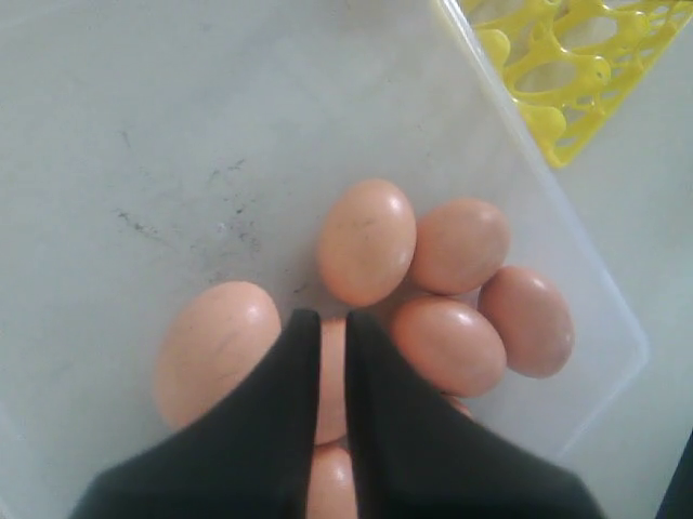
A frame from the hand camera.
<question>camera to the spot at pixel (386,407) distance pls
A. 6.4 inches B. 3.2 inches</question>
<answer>B</answer>
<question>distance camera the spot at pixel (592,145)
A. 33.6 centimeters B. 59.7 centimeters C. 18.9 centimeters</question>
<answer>A</answer>
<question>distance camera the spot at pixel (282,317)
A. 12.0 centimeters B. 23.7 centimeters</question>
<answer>B</answer>
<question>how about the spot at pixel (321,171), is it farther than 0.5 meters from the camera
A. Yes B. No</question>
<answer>B</answer>
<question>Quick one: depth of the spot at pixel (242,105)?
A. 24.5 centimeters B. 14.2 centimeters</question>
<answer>A</answer>
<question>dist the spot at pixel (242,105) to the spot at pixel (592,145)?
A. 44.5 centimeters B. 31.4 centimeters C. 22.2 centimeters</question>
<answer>C</answer>
